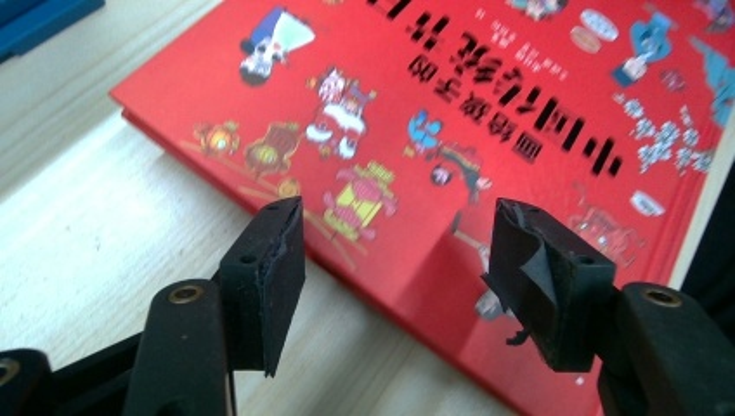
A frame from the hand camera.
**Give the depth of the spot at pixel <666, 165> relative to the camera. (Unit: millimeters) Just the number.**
139

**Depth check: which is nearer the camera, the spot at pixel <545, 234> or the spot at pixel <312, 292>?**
spot at pixel <545, 234>

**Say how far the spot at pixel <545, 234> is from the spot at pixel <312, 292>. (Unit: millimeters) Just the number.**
77

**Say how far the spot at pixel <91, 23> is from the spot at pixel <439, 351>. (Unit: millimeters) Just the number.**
173

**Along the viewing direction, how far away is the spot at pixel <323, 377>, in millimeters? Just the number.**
119

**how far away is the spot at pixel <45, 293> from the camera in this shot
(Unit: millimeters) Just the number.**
114

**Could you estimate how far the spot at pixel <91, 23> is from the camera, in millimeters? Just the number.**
144

